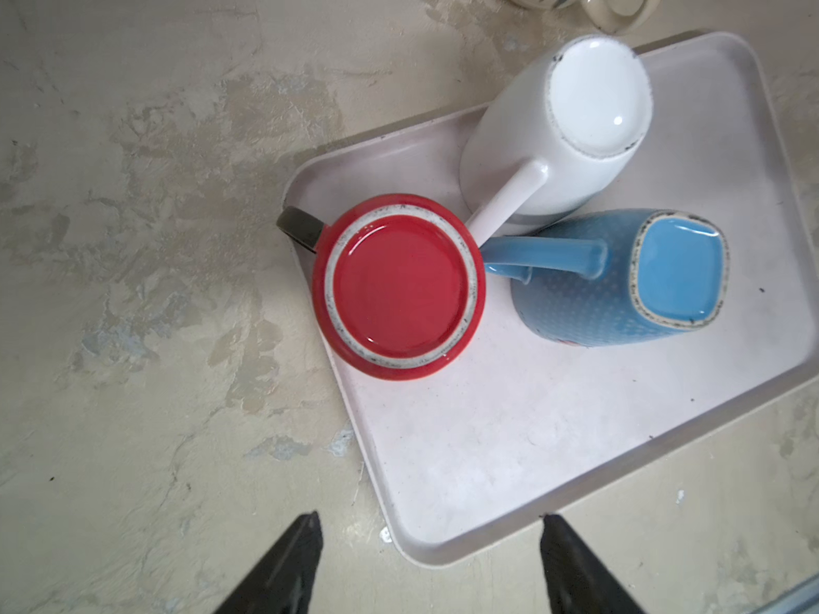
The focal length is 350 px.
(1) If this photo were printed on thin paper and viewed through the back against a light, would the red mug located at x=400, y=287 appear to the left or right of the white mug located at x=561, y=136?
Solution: right
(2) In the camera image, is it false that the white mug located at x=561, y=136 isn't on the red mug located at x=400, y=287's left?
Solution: no
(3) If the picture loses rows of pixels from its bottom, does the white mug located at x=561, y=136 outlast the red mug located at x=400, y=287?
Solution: yes
